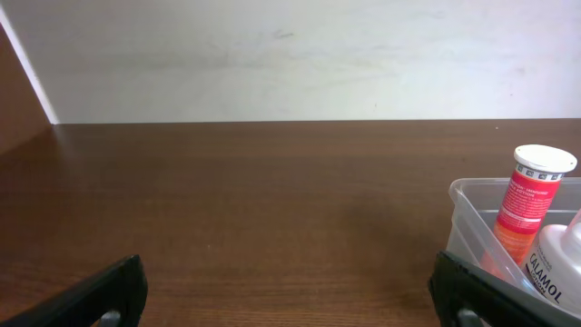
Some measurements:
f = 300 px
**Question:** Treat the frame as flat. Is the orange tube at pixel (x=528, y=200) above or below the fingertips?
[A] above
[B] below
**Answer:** A

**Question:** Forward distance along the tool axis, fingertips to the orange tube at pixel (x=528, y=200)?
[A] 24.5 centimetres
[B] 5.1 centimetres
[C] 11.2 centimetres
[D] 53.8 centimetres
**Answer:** C

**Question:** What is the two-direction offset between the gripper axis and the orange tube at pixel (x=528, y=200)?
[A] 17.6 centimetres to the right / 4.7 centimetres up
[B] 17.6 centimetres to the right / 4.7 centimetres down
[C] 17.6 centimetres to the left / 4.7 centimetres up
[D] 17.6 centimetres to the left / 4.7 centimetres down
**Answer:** B

